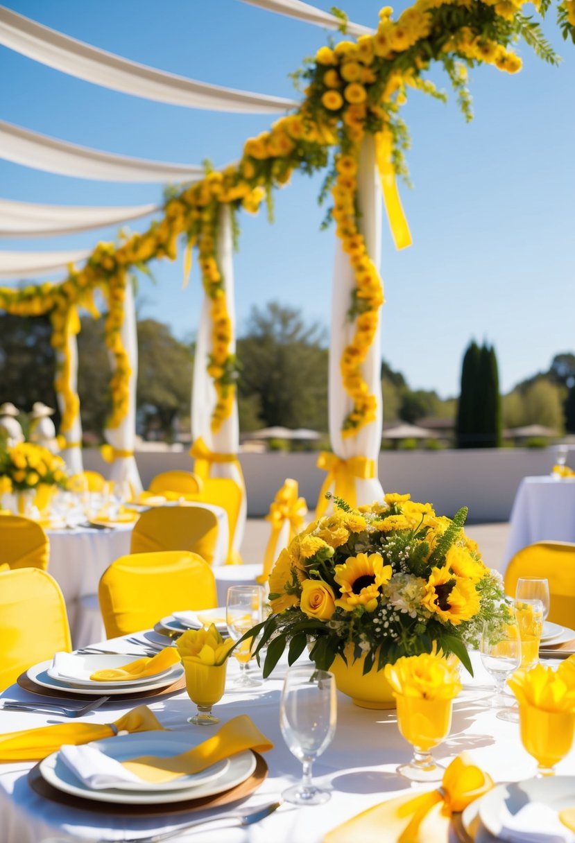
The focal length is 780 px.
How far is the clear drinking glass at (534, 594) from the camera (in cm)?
200.0
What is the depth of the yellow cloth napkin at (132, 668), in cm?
180.5
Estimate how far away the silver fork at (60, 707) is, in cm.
162.7
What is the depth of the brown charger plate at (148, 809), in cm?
116.3
